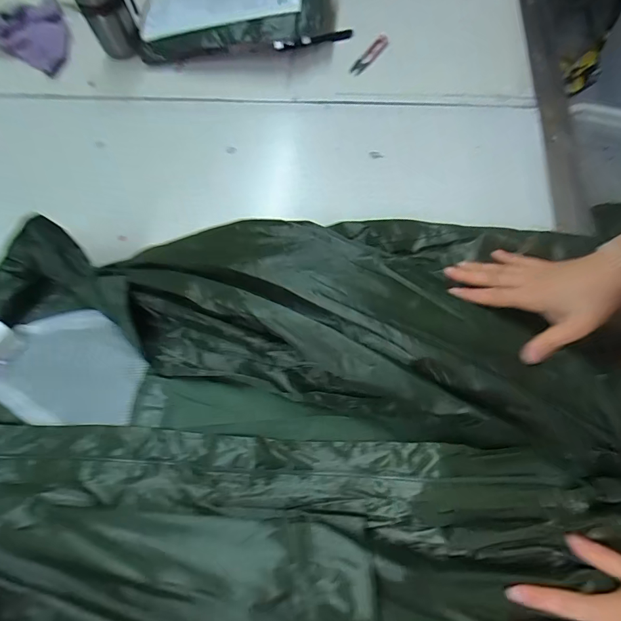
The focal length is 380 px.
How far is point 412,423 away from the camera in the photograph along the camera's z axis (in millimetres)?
414

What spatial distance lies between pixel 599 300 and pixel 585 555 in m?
0.232

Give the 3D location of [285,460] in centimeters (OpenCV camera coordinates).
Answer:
(-2.6, 15.8, 40.3)

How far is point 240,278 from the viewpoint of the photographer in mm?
404

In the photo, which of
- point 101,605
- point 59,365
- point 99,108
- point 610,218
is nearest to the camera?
point 101,605

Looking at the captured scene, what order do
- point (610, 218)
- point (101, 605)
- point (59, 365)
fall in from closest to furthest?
1. point (101, 605)
2. point (59, 365)
3. point (610, 218)

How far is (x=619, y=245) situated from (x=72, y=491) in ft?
1.930

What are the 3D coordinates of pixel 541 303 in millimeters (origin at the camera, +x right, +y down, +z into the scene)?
(225, -7, 372)

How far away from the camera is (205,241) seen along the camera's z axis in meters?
0.457

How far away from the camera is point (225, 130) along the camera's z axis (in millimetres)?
596

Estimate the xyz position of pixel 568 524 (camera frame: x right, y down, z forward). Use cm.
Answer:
(24.2, 20.0, 35.6)

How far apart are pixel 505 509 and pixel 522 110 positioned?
560 mm

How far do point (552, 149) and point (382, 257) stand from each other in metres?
0.384

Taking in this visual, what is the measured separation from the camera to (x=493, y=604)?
33.9 cm

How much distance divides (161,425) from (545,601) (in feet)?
1.302

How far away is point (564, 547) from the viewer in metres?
0.355

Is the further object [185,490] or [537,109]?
[537,109]

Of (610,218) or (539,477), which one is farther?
(610,218)

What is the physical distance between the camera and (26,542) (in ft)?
1.228

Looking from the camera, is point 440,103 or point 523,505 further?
point 440,103

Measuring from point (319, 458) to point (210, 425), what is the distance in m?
0.124

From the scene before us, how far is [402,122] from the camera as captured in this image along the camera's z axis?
593mm

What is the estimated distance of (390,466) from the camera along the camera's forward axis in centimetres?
38.4
